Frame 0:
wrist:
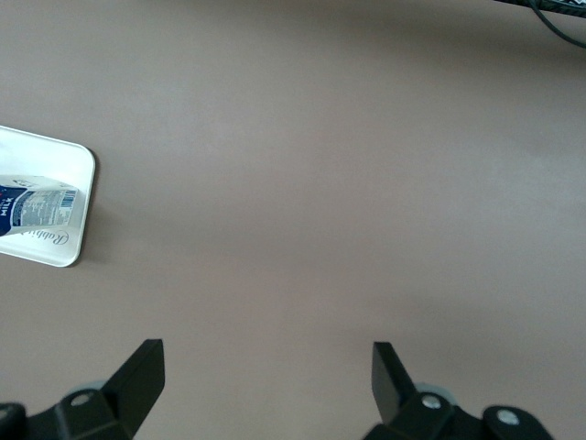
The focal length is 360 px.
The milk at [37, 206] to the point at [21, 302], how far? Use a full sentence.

The straight-line distance between the milk at [37, 206] and the point at [21, 302] is 0.222 meters.

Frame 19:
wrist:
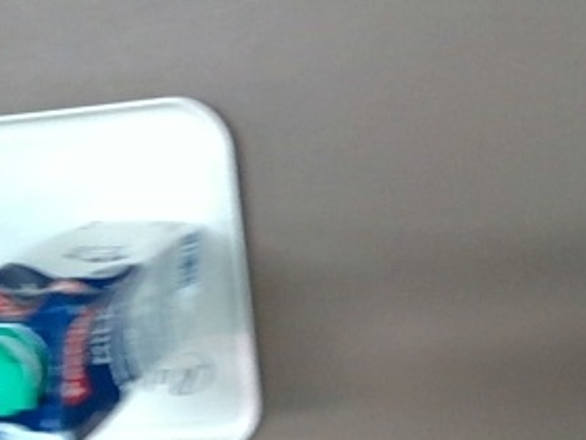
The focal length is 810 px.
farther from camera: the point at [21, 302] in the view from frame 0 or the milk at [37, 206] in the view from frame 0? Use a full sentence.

Between the point at [21, 302] in the view from frame 0 and the milk at [37, 206] in the view from frame 0, the more distant from the lens is the point at [21, 302] in the view from frame 0.

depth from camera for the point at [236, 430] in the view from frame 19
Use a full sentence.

The estimated depth of the point at [236, 430] in the view from frame 19 from the camera is 0.500 meters.

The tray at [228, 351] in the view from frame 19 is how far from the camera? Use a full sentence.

From the lens, the tray at [228, 351] in the view from frame 19 is about 0.495 meters away.

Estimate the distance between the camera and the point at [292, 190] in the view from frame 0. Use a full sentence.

The z-distance from the camera to the point at [292, 190] in the view from frame 0 is 0.606 meters.

